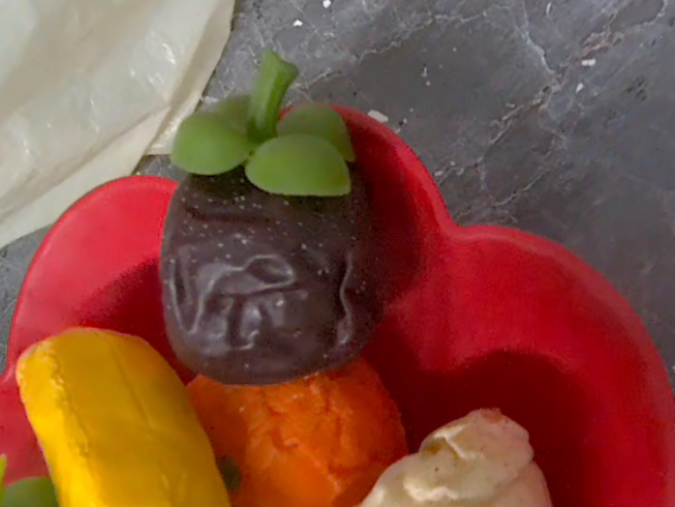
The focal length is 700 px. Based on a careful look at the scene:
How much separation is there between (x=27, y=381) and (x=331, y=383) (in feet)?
0.238

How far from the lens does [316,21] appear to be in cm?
26.7

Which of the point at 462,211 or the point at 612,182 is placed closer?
the point at 612,182

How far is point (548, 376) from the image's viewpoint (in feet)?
0.548

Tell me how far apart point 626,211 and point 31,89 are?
0.598ft

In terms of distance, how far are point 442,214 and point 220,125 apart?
0.170 ft

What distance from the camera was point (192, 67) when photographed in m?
0.282

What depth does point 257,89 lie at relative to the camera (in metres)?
0.172

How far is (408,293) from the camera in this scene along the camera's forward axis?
0.635 feet

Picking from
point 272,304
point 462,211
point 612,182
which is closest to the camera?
point 272,304

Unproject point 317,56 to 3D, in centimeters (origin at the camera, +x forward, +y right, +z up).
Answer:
(26.5, -0.3, 6.6)

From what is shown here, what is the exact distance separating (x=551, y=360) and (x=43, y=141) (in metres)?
0.182

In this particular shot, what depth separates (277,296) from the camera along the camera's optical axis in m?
0.165

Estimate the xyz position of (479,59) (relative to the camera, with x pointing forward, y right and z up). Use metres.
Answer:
(0.223, 0.047, 0.058)

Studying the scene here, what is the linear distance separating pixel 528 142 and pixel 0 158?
165mm

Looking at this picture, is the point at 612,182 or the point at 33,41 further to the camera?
the point at 33,41

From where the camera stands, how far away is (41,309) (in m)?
0.257

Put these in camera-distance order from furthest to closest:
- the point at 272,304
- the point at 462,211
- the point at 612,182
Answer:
1. the point at 462,211
2. the point at 612,182
3. the point at 272,304

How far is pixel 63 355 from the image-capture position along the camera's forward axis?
19.5cm

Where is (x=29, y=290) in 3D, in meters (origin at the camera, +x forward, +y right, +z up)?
(0.255, -0.091, -0.012)

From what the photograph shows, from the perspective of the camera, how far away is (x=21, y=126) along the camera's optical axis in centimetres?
25.4

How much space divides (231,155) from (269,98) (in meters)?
0.016
